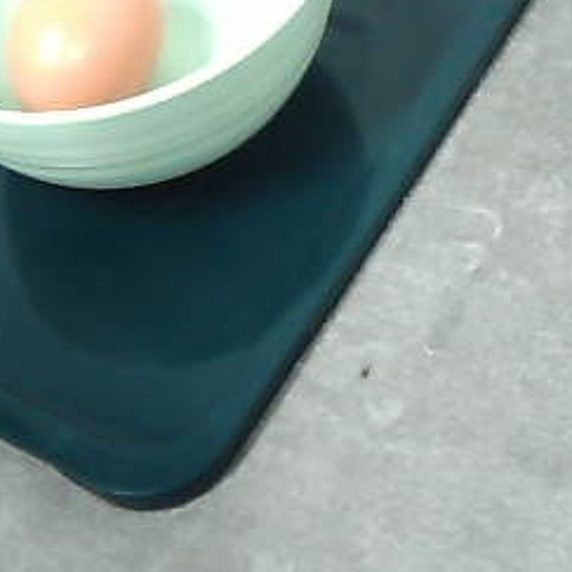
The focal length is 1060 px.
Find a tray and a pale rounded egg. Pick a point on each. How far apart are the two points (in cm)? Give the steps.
Tray: pixel (118, 330), depth ≈ 30.0 cm
Pale rounded egg: pixel (88, 24), depth ≈ 29.3 cm
Offset in the image plane ≈ 8.4 cm
Depth offset = 30.0 − 29.3 = 0.7 cm
Distance = √(offset in the image plane² + depth offset²) = √(8.4² + 0.7²) = 8.4 cm
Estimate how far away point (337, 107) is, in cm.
32.4
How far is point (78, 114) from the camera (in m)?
0.262
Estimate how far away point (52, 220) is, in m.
0.323
